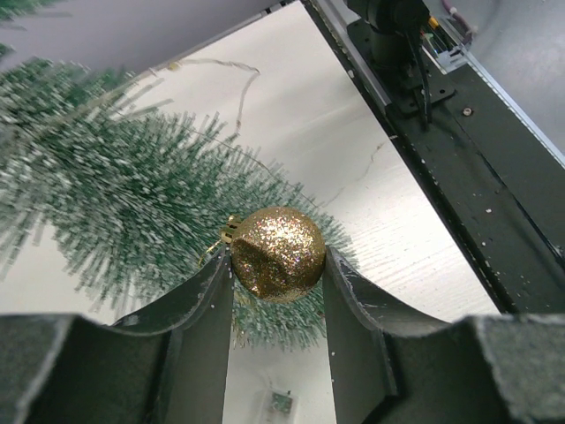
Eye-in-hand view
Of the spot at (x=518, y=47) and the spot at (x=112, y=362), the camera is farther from the spot at (x=518, y=47).
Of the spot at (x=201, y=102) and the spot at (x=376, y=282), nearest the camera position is the spot at (x=376, y=282).
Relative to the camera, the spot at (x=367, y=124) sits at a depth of 45.5 centimetres.
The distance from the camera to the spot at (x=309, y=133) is 47.5 centimetres.
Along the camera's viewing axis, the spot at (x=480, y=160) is 38.6 centimetres out.
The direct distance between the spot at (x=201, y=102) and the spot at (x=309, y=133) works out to 20.6 centimetres.
